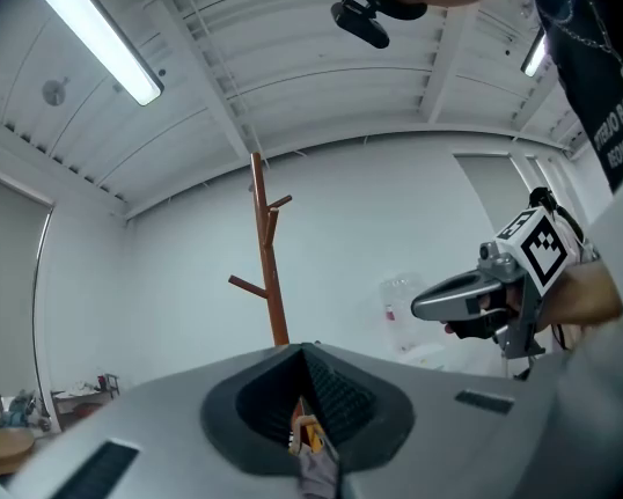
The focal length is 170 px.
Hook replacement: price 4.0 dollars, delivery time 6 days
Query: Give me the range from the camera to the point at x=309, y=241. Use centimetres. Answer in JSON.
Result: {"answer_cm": 142}
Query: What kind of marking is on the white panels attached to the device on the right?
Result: Black-and-white square marker patterns
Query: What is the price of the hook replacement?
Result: 4.0 dollars
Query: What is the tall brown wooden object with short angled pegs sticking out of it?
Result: It is a coat rack.
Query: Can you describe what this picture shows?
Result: A wide-angle view from a gripper looks up at a brown wooden stand with pegs in a white room, with a person's arm and another grey gripper device on the right.
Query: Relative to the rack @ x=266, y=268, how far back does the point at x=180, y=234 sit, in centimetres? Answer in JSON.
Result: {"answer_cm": 121}
